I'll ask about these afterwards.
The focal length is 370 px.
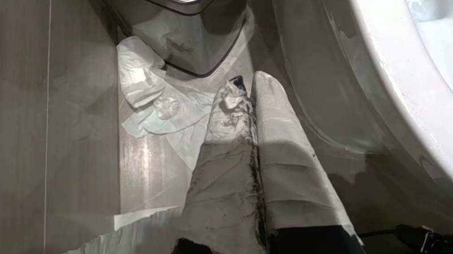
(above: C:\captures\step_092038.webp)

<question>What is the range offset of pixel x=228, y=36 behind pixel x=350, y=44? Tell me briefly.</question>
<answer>Looks like 33.4 cm.</answer>
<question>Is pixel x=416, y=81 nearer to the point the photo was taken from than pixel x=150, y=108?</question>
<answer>yes</answer>
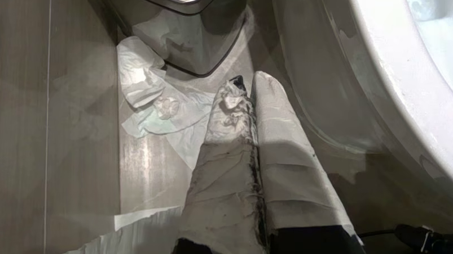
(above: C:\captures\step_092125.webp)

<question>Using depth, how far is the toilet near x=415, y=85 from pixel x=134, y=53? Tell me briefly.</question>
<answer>53.4 cm or so.</answer>
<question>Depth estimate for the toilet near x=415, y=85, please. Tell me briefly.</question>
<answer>29.4 cm or so.</answer>
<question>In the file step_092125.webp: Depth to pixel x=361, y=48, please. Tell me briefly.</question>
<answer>Its depth is about 31.1 cm.</answer>
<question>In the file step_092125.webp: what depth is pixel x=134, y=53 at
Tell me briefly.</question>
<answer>Roughly 70.0 cm.</answer>
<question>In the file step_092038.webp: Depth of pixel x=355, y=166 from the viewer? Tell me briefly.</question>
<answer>The depth is 67.8 cm.</answer>
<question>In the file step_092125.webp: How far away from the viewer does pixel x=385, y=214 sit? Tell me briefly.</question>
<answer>That's 65.7 cm.</answer>
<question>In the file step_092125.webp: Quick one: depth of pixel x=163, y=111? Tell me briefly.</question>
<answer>It's roughly 69.3 cm from the lens.</answer>
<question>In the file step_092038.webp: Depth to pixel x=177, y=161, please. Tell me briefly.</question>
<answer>It's 68.2 cm away.</answer>
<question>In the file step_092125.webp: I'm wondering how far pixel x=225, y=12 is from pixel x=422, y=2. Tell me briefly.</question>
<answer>Close to 27.9 cm.</answer>
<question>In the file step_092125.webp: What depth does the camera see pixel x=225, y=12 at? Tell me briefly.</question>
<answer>Close to 54.6 cm.</answer>
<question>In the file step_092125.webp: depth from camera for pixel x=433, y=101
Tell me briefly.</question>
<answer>Somewhere near 29.2 cm.</answer>
